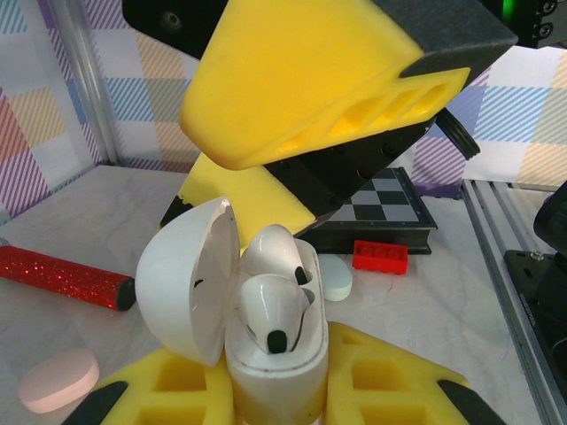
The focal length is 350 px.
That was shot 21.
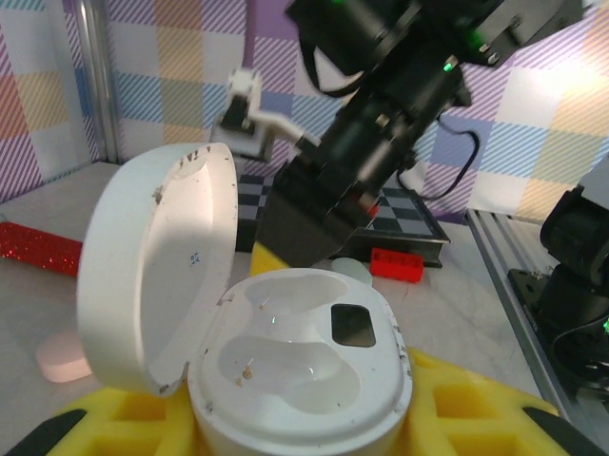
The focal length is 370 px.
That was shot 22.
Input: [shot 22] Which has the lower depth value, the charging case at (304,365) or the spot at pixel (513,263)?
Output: the charging case at (304,365)
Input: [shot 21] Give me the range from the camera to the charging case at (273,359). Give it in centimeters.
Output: 6.0 cm
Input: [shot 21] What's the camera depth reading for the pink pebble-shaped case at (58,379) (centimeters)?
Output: 29.3 cm
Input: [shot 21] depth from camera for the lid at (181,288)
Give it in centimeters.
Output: 5.9 cm
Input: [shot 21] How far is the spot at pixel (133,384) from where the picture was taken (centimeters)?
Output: 6.1 cm
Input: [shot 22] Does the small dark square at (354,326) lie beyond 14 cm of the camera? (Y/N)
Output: N
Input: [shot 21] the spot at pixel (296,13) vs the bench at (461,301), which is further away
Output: the bench at (461,301)
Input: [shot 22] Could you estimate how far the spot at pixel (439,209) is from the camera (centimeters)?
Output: 71.5 cm
